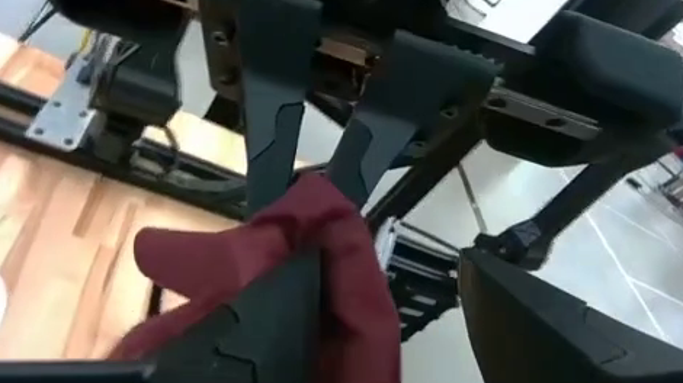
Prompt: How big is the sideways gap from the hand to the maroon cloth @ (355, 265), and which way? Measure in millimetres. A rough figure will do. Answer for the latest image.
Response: left: 8 mm

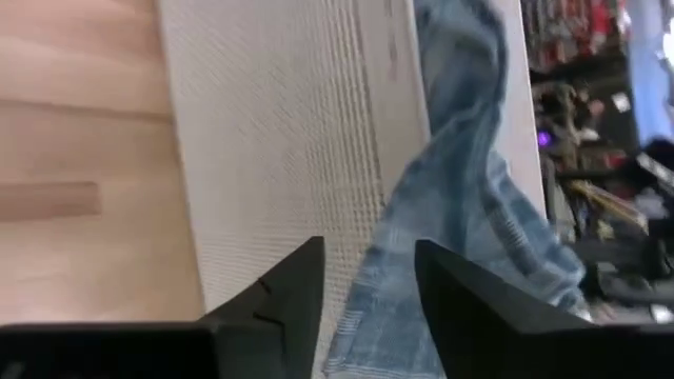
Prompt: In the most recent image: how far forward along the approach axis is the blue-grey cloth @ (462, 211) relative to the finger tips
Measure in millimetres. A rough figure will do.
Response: around 23 mm

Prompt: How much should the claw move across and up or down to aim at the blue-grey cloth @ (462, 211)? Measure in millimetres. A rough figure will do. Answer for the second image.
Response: right: 37 mm, up: 5 mm

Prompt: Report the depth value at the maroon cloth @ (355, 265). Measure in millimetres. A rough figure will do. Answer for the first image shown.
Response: around 106 mm

